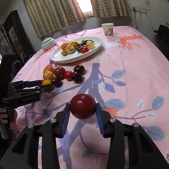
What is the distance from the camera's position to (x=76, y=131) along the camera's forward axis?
13.7 centimetres

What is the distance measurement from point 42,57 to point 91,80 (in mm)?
459

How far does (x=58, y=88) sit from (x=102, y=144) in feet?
0.64

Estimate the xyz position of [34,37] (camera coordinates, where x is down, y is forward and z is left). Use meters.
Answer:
(-0.983, 1.231, 1.046)

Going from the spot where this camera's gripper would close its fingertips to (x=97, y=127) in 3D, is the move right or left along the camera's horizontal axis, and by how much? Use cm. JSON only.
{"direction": "right", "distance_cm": 2.4}

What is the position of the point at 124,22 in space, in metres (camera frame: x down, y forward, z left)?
(-0.858, 0.753, -0.551)

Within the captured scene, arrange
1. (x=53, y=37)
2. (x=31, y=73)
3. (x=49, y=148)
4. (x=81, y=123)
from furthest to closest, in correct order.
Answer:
1. (x=53, y=37)
2. (x=31, y=73)
3. (x=81, y=123)
4. (x=49, y=148)

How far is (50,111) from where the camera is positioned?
18.5 cm

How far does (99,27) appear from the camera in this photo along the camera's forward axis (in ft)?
3.05

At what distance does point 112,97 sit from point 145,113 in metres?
0.08

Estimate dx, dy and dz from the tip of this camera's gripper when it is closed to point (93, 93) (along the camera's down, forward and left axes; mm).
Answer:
(-17, 61, -21)

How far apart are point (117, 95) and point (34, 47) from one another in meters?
1.94

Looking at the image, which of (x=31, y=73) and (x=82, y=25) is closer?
(x=31, y=73)

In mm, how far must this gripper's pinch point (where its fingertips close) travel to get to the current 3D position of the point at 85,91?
73

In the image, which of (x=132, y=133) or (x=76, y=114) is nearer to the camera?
(x=132, y=133)

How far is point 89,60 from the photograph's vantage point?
286 millimetres

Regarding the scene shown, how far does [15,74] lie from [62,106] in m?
2.17

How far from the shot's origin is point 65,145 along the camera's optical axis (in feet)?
0.39

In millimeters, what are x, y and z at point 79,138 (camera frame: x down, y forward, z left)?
(102, 126, 10)

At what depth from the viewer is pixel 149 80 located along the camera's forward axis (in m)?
0.15

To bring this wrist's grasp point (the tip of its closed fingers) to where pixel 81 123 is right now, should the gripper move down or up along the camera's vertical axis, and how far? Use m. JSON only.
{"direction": "down", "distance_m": 0.041}

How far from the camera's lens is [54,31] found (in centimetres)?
105.8

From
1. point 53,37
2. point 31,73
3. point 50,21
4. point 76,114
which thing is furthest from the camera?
point 53,37

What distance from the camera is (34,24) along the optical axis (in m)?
0.92

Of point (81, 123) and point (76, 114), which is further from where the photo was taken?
point (81, 123)

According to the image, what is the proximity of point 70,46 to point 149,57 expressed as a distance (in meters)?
0.33

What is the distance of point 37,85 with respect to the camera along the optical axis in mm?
225
